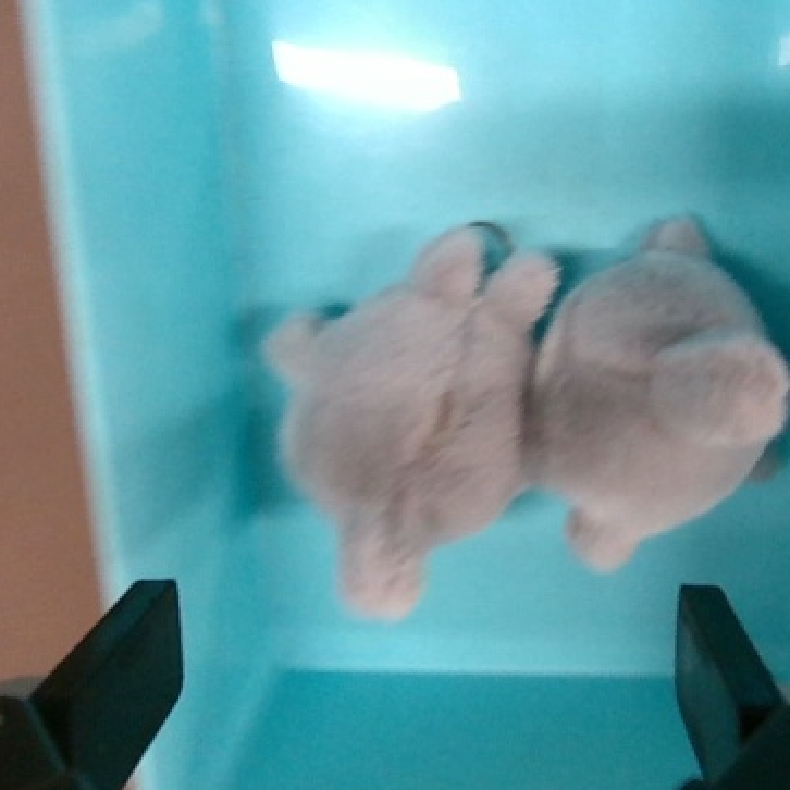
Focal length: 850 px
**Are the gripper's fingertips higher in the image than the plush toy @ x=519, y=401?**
No.

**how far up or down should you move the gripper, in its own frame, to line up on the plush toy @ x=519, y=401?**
Move the gripper 2.6 centimetres up.

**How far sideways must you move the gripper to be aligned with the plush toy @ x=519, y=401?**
Best guess: 2.2 centimetres right.

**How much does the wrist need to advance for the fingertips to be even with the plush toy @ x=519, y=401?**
About 10.2 centimetres, forward only.

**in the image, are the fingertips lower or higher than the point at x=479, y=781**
The fingertips are higher in the image.

